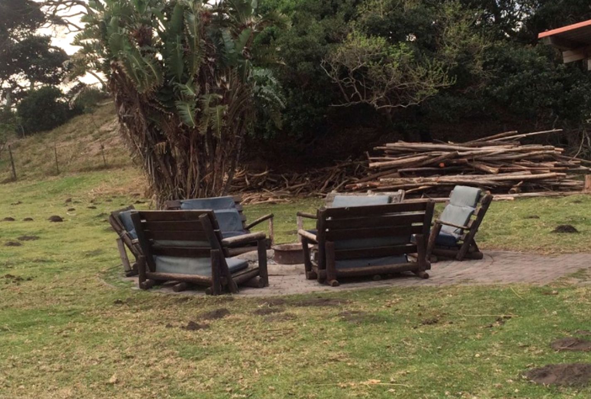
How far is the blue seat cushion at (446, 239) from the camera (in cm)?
832.8
